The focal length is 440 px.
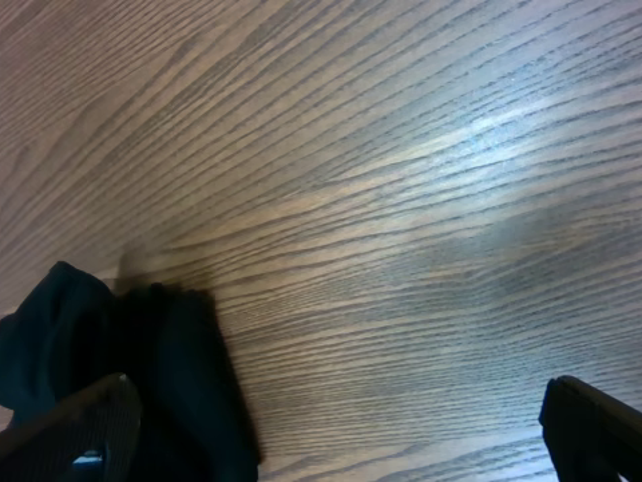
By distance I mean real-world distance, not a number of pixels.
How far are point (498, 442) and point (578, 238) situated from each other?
4.65 inches

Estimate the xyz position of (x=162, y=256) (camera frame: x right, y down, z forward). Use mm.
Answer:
(-113, 11, 315)

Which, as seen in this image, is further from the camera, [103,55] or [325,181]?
[103,55]

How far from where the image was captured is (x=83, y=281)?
27.6 cm

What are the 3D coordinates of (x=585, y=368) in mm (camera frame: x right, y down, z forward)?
(132, 64, 210)

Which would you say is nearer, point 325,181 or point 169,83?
point 325,181

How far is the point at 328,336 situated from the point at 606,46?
20.8 centimetres

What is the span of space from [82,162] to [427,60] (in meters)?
0.266

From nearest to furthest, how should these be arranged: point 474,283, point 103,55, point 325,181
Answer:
1. point 474,283
2. point 325,181
3. point 103,55

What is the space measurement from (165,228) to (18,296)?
0.187 meters

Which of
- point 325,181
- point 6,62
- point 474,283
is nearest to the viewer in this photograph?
point 474,283

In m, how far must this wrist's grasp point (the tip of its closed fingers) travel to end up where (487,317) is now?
0.156

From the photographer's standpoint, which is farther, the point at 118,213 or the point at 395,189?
the point at 118,213

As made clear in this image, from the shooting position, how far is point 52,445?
0.230 ft

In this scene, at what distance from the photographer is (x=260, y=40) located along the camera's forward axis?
0.261m

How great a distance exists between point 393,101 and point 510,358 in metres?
0.150

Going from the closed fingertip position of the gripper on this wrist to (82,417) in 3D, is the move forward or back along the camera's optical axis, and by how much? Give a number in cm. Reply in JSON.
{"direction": "back", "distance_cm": 1.8}

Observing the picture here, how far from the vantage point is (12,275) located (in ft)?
1.283

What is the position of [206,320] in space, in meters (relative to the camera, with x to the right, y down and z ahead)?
(-0.077, 0.054, 0.297)

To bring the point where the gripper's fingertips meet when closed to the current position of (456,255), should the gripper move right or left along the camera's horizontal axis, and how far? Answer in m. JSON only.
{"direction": "right", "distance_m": 0.069}

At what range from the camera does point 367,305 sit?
25.4 centimetres

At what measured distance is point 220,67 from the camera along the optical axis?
275 millimetres

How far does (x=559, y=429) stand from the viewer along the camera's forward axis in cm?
8.7

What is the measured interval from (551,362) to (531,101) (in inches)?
5.16

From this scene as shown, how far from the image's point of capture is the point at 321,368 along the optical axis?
27.2 cm

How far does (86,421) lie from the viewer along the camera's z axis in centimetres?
7.8

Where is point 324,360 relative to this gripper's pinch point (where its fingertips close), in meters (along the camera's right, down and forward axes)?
(-0.002, 0.040, 0.176)
